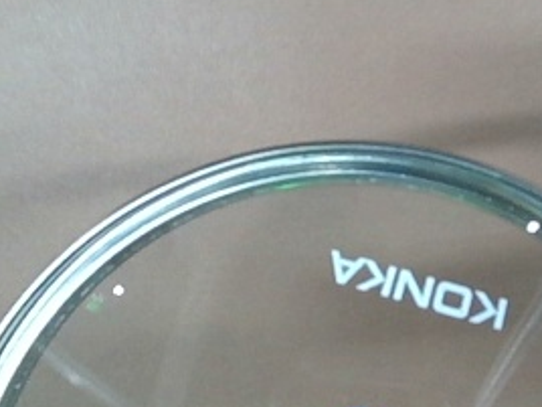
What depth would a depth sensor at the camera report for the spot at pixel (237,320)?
around 293 mm
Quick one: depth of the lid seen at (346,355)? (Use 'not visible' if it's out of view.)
around 293 mm
